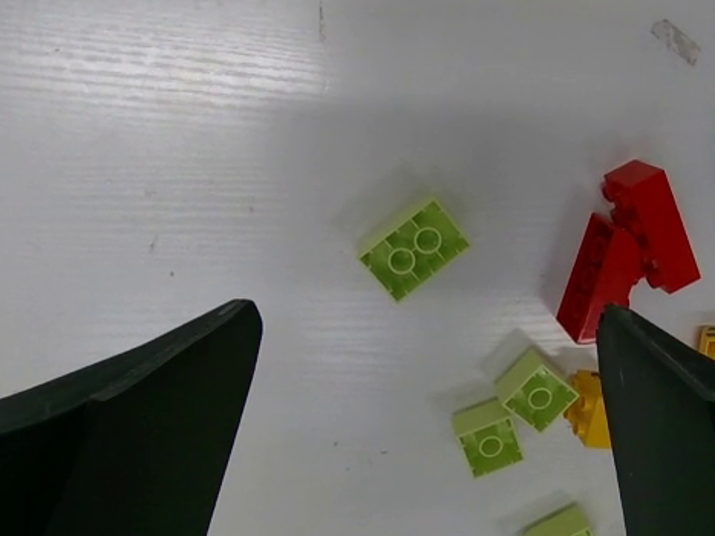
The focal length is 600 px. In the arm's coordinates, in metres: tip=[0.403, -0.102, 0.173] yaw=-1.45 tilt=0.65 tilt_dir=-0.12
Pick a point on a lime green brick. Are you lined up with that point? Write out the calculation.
Lime green brick: at (403, 254)
Where the gripper would land if it went straight down: (376, 202)
Gap right in the picture ~ 0.011 m
Gap up in the picture ~ -0.023 m
Picture right, in the arm's axes = (cos(yaw), sin(yaw)) = (cos(-1.45), sin(-1.45)) = (0.121, -0.993)
Picture up, in the arm's axes = (-sin(yaw), cos(yaw)) = (0.993, 0.121)
Move = gap right * picture right + gap up * picture up = 0.011 * (0.121, -0.993) + (-0.023) * (0.993, 0.121) = (-0.022, -0.014) m
Target = tip + move = (0.403, -0.102) + (-0.022, -0.014) = (0.381, -0.116) m
Distance to move = sqrt((-0.022)**2 + (-0.014)**2) = 0.026 m
Lined up (within 0.02 m)? 0.026 >= 0.02, so no
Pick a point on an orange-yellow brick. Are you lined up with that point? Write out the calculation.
Orange-yellow brick: at (587, 415)
Where the gripper would land if it went straight down: (376, 202)
Gap right in the picture ~ 0.111 m
Gap up in the picture ~ -0.117 m
Picture right, in the arm's axes = (cos(yaw), sin(yaw)) = (cos(-1.45), sin(-1.45)) = (0.121, -0.993)
Picture up, in the arm's axes = (-sin(yaw), cos(yaw)) = (0.993, 0.121)
Move = gap right * picture right + gap up * picture up = 0.111 * (0.121, -0.993) + (-0.117) * (0.993, 0.121) = (-0.103, -0.124) m
Target = tip + move = (0.403, -0.102) + (-0.103, -0.124) = (0.300, -0.226) m
Distance to move = sqrt((-0.103)**2 + (-0.124)**2) = 0.161 m
Lined up (within 0.02 m)? 0.161 >= 0.02, so no
